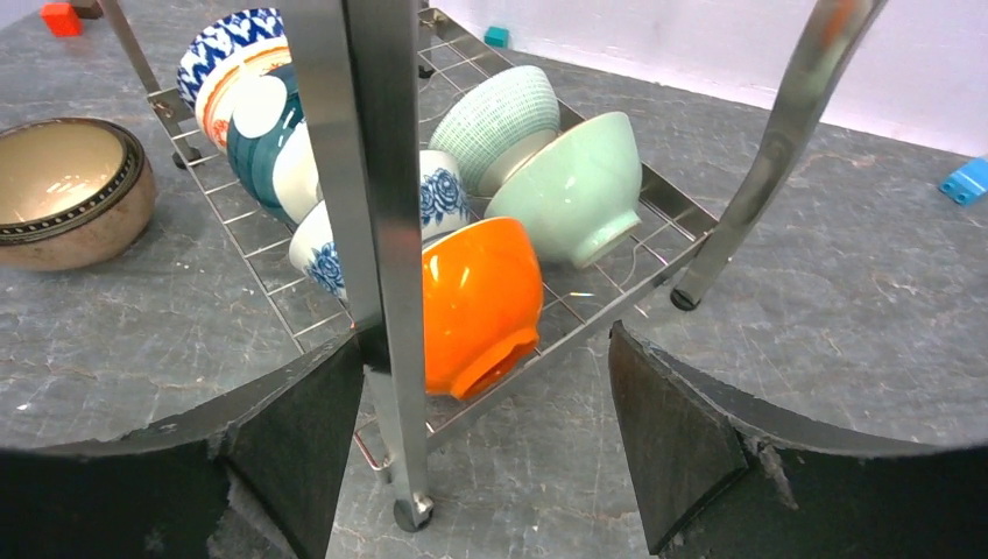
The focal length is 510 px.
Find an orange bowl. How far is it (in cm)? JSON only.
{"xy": [481, 276], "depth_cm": 23.7}
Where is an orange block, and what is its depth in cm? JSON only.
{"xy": [66, 28], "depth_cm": 56.5}
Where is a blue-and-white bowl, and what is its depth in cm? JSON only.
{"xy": [248, 26], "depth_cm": 34.4}
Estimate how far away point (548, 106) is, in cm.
35.2
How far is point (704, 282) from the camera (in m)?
0.378
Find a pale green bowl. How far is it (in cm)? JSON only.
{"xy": [567, 195], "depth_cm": 29.8}
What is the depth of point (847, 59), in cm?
19.2
